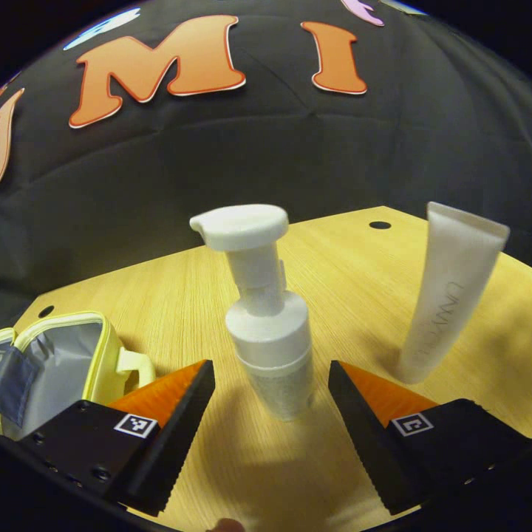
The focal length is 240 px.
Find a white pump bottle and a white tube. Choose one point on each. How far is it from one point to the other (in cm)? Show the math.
White pump bottle: at (242, 230), depth ≈ 8.1 cm
White tube: at (465, 237), depth ≈ 9.9 cm
Gap across the image ≈ 12.1 cm
Depth gap = 9.9 - 8.1 = 1.8 cm
Distance = sqrt(gap across the image^2 + depth gap^2) = sqrt(12.1^2 + 1.8^2) = 12.2 cm
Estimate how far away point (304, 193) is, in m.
0.569
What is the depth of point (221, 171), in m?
0.470
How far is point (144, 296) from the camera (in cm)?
41.0
